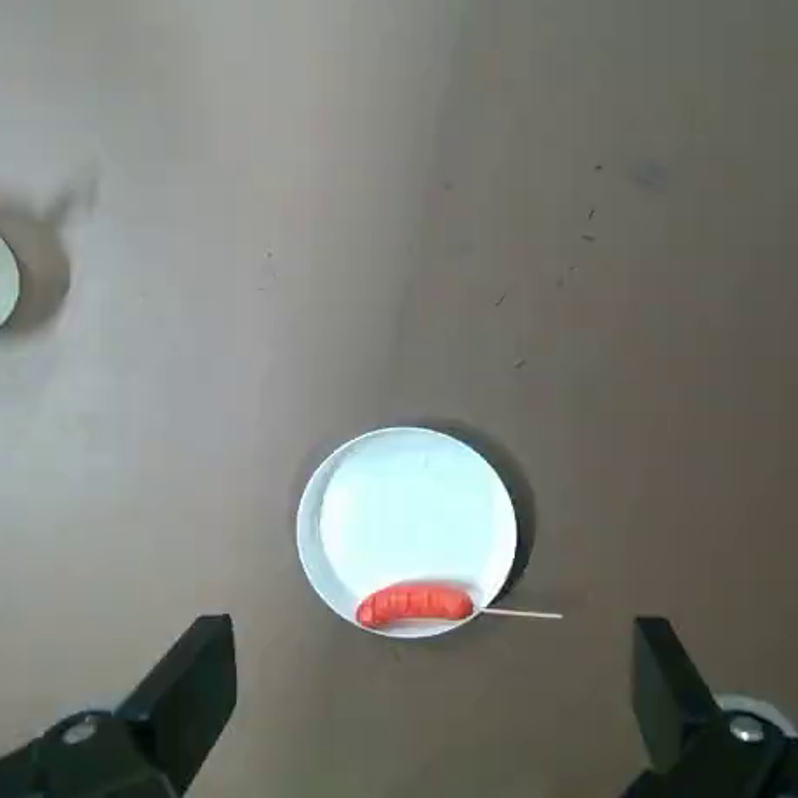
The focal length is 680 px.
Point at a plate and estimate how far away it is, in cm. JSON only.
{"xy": [405, 505], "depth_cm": 57.3}
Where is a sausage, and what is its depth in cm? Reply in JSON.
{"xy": [409, 600], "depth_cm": 56.2}
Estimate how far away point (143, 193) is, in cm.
54.4
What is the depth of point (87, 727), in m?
0.096
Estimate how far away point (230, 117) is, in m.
0.535
